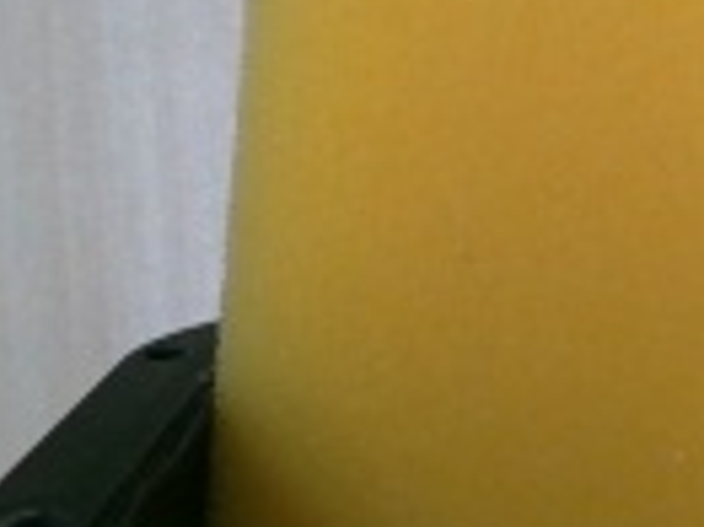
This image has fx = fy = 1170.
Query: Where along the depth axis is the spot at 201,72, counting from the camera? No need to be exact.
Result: 196mm
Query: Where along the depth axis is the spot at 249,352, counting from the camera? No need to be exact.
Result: 75mm
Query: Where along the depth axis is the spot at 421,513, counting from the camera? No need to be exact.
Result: 70mm
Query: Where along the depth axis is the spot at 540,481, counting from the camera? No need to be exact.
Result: 68mm
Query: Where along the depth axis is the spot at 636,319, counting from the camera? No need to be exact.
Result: 68mm
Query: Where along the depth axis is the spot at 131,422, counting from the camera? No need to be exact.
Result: 76mm
